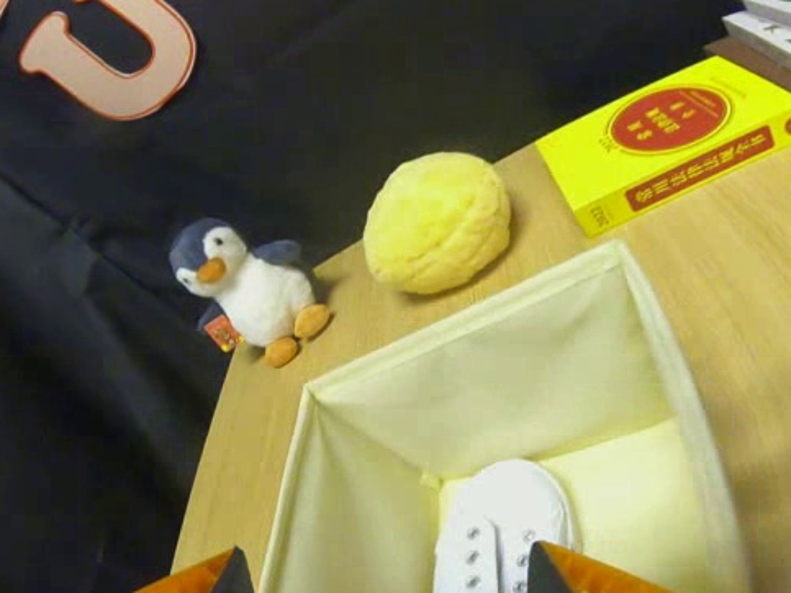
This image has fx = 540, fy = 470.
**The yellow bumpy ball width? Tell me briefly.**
About 14.7 cm, judging by the image.

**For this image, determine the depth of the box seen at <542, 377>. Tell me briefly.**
Somewhere near 27.6 cm.

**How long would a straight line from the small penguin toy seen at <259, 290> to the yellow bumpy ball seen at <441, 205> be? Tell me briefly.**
roughly 27.8 cm

